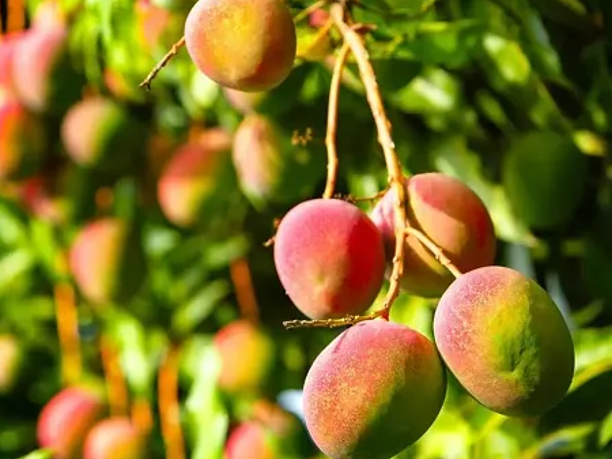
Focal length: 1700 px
Estimate how far from the lens the mango tree branch at pixel <333, 121> is. I need it in m. Just the number. Answer: 1.15
Camera distance of the orange stem at pixel <68, 333>? I need it in m. Just the number. Answer: 2.14
Could you work out the distance between the fruit stalk at pixel <382, 140> and the orange stem at pixel <68, 333>? I need it in m. Just the number. Answer: 1.11
Calculate the distance from the mango at pixel <373, 392> to the mango tree branch at pixel <333, 121>. I need it in m. Just the number. Answer: 0.22
What distance separates point <63, 215> from the camera? I need it in m. Just the number. Answer: 2.12
